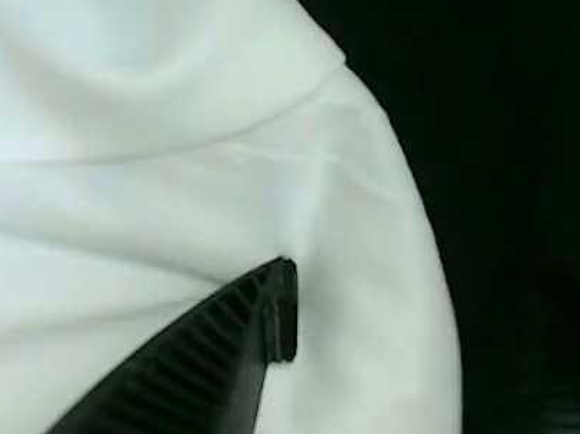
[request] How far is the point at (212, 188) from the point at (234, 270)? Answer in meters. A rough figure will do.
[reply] About 0.02 meters
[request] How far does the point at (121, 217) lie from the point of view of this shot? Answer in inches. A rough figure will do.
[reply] About 6 inches
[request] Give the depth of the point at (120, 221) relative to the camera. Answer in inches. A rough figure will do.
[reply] About 6 inches
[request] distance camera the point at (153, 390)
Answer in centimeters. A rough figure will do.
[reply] About 10 centimeters
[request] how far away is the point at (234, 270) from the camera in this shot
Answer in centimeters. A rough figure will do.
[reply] About 14 centimeters
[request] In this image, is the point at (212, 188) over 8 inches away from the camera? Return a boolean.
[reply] False
